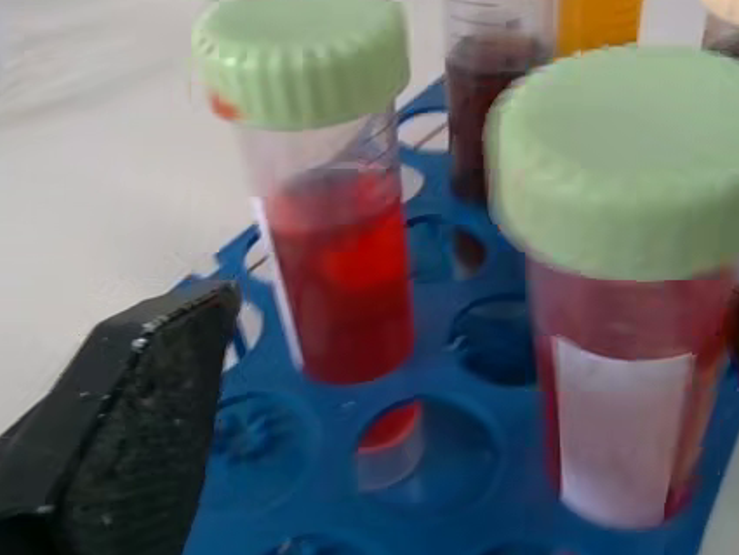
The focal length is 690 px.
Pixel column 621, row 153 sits 7.0 cm from the camera.
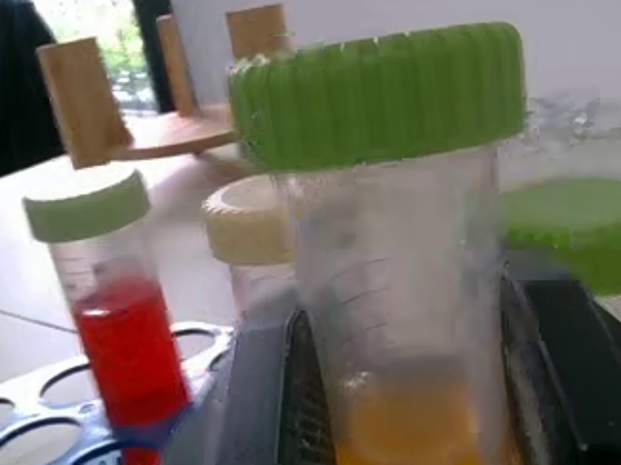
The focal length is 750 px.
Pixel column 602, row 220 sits 12.0 cm from the camera.
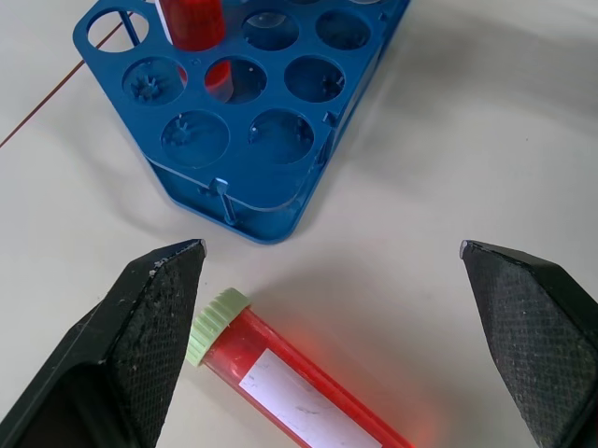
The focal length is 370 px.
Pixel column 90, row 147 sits 19.4 cm from the camera.
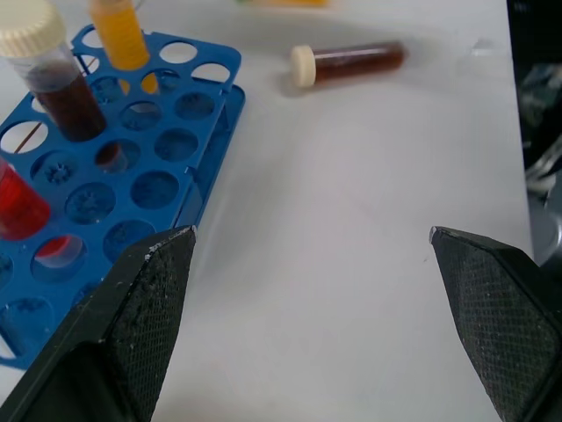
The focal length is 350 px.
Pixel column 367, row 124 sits 29.4 cm from the camera.
